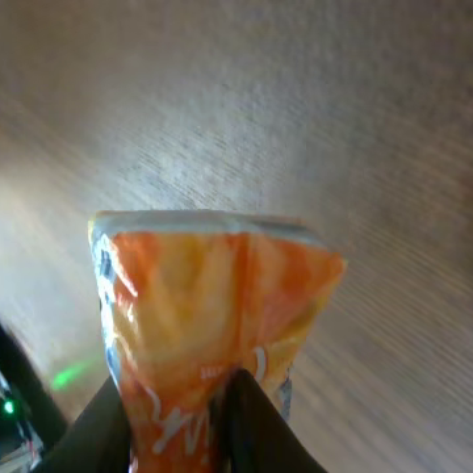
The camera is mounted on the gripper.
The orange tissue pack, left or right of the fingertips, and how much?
Right 0.8 centimeters
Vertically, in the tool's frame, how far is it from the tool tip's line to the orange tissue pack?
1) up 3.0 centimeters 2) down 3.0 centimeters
1)
